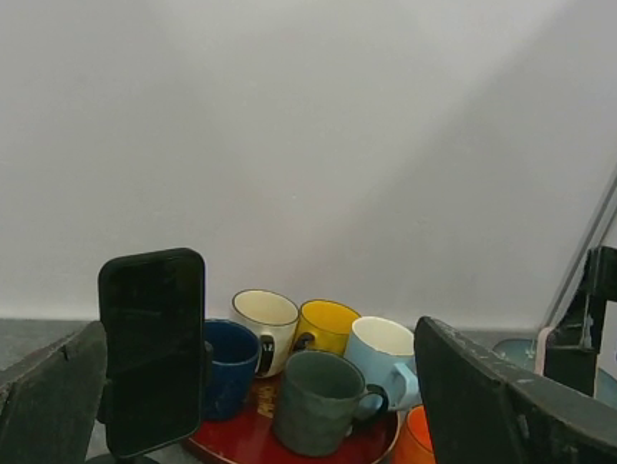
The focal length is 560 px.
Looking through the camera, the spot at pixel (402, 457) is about 56.4 cm away.
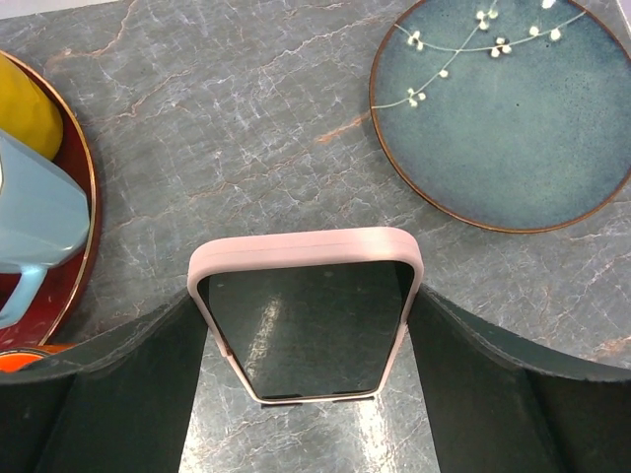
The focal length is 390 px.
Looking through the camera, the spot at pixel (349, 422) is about 27.3 cm away.
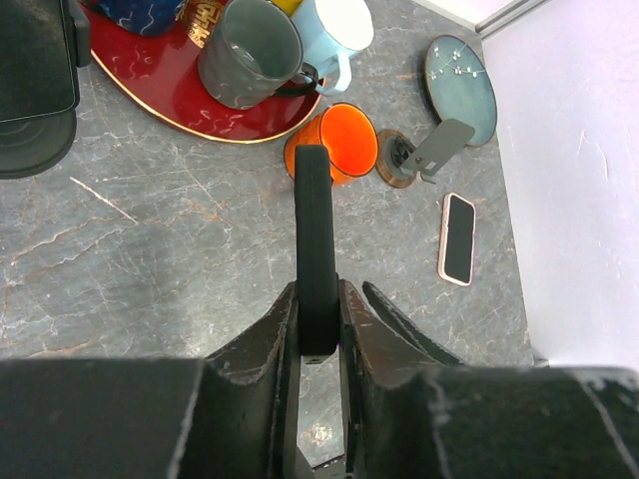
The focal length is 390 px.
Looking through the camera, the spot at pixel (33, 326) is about 32.0 cm away.
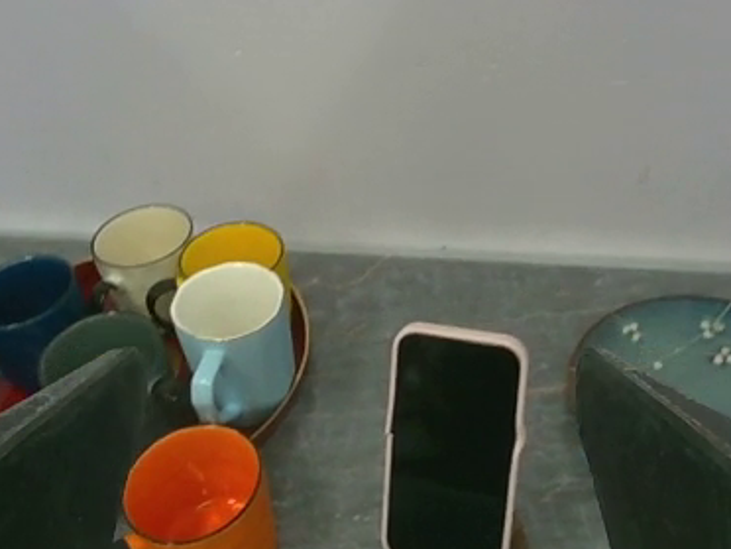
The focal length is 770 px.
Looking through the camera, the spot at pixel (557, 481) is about 55.5 cm away.
